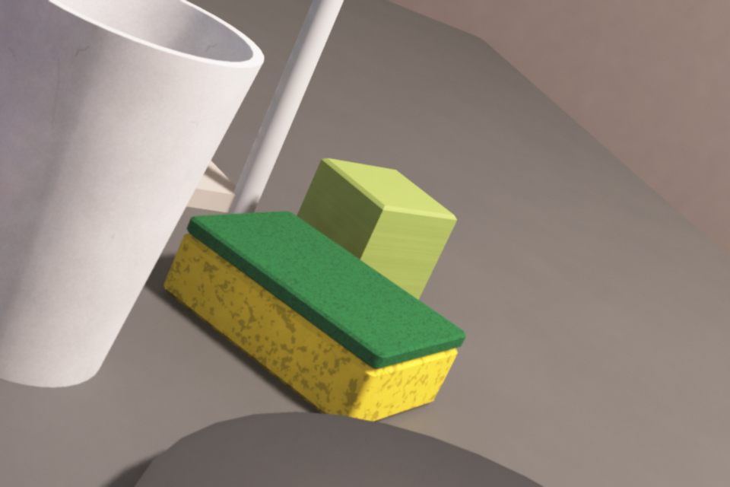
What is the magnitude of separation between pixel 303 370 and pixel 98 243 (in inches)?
3.92

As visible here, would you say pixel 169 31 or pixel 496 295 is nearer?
pixel 169 31

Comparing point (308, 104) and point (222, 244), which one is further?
point (308, 104)

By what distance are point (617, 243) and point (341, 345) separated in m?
0.42

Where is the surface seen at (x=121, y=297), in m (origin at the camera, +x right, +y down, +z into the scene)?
(-0.068, 0.015, 0.332)

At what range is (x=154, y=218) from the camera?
32.0 cm

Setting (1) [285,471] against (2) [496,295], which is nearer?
(1) [285,471]

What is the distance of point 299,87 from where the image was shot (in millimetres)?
499

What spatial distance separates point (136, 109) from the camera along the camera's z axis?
0.969ft

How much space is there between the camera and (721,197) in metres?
3.00

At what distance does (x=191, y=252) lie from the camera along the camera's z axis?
1.352 feet

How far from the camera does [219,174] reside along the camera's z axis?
53.3 cm

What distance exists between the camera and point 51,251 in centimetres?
31.1

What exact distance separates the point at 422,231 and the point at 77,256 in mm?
202

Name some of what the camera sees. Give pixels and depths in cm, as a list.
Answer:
- cube [379,220]: 47.0 cm

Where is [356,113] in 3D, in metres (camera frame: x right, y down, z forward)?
(-0.006, -0.086, 0.788)

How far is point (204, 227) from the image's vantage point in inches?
16.10
